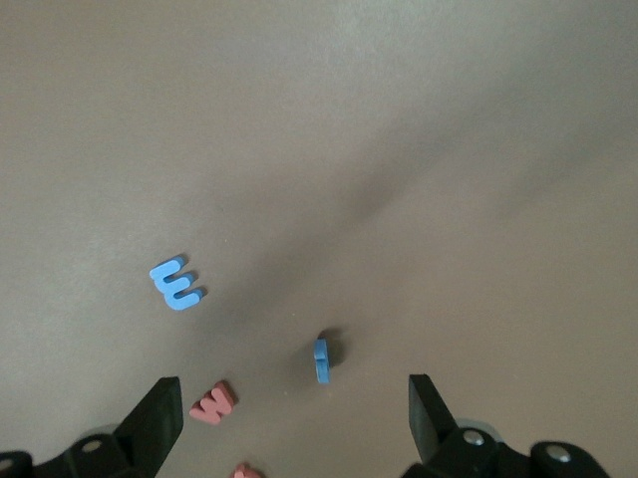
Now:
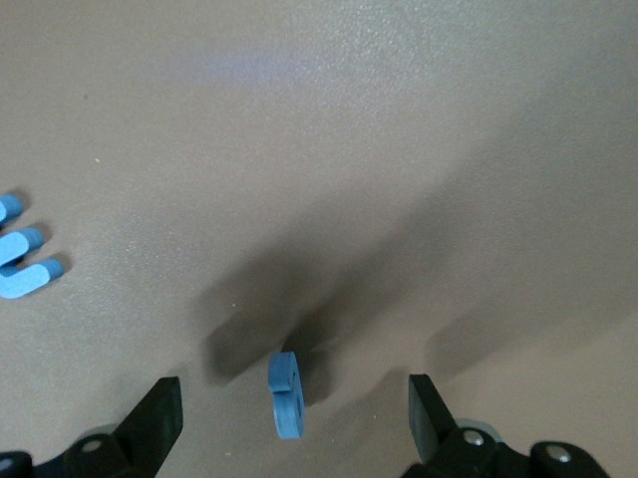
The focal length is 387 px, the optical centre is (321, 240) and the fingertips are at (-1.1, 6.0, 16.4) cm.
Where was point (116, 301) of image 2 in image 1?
[232, 313]
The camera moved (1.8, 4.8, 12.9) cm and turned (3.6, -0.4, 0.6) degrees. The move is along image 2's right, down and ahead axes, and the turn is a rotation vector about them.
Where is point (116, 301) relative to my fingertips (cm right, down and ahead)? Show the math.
In image 1: (232, 313)
Lens distortion: small
Without the rotation = (232, 313) rotated by (-3.6, 0.4, -0.6) degrees = (235, 339)
Parallax in x = 235 - 116 = 119 px
Pixels from centre = 235 - 321 = -86 px
Depth = (focal length * move right - pixels from centre * move ahead) / parallax = (387 * 1.8 - (-86) * 12.9) / 119 = (696.6 - (-1109.4)) / 119 = 1806 / 119 = 15.2 cm
Right of the camera = (x - centre x) * depth / focal length = (116 - 321) * 15.2 / 387 = -8.1 cm
Down from the camera = (y - centre y) * depth / focal length = (301 - 240) * 15.2 / 387 = 2.4 cm
From the fingertips = (right, down, depth) - fingertips = (-8.1, 2.4, 15.2) - (-1.1, 6.0, 16.4) = (-7.0, -3.6, -1.2) cm
Is that point where the fingertips would close? no
